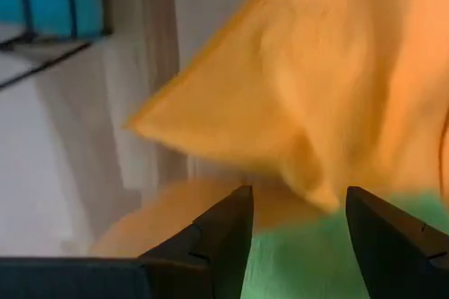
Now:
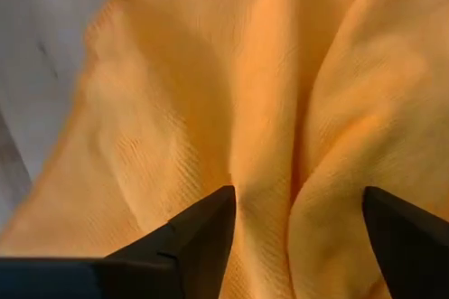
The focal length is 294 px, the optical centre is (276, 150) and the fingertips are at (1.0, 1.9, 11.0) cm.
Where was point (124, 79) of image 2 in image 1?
out of view
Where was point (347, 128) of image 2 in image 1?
out of view
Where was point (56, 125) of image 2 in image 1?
[221, 12]
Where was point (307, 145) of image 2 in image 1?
out of view
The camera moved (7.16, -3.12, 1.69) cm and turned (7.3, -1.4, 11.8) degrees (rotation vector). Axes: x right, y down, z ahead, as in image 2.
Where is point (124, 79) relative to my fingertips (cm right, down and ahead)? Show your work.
Match in image 1: out of view, so can't triangulate
Depth ≈ 12.1 cm
Right of the camera = (x − centre x) × depth / focal length = (124 − 276) × 12.1 / 294 = -6.3 cm
Down from the camera = (y − centre y) × depth / focal length = (79 − 150) × 12.1 / 294 = -2.9 cm
From the fingertips = (right, down, depth) − fingertips = (-6.3, -2.9, 12.1) − (1.0, 1.9, 11.0) = (-7.3, -4.8, 1.1) cm
If I closed now, would that point be between the fingertips? no
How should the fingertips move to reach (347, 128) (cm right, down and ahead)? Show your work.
Match in image 1: out of view, so can't triangulate
Depth ≈ 11.2 cm
Right of the camera = (x − centre x) × depth / focal length = (347 − 276) × 11.2 / 294 = 2.7 cm
Down from the camera = (y − centre y) × depth / focal length = (128 − 150) × 11.2 / 294 = -0.8 cm
From the fingertips = (right, down, depth) − fingertips = (2.7, -0.8, 11.2) − (1.0, 1.9, 11.0) = (1.7, -2.7, 0.2) cm
If I closed now, would that point be between the fingertips? no
